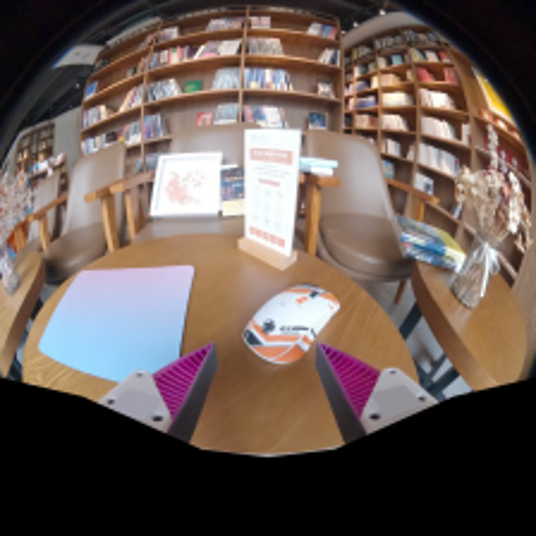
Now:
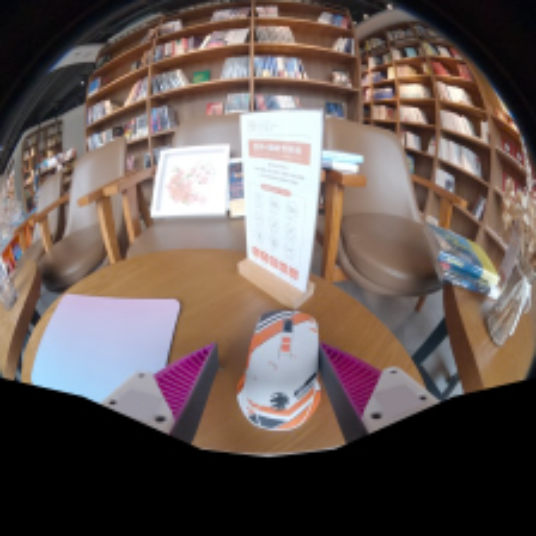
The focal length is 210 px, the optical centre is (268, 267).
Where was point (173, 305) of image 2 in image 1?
[188, 270]
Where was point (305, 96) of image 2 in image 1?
[290, 107]
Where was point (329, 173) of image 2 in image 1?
[308, 176]
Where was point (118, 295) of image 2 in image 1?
[136, 266]
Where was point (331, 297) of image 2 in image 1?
[310, 263]
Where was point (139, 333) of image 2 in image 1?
[161, 289]
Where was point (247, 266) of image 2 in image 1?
[245, 242]
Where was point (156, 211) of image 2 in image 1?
[155, 211]
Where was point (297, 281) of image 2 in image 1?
[284, 248]
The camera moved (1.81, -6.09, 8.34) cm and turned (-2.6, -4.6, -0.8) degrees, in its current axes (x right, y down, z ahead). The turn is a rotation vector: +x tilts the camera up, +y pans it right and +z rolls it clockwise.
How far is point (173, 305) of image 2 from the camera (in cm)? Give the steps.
Match in image 1: (188, 270)
Lens distortion: too large to triangulate
Depth ≈ 24.1 cm
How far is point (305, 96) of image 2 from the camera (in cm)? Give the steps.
Match in image 1: (290, 107)
Lens distortion: too large to triangulate
Depth ≈ 133.6 cm
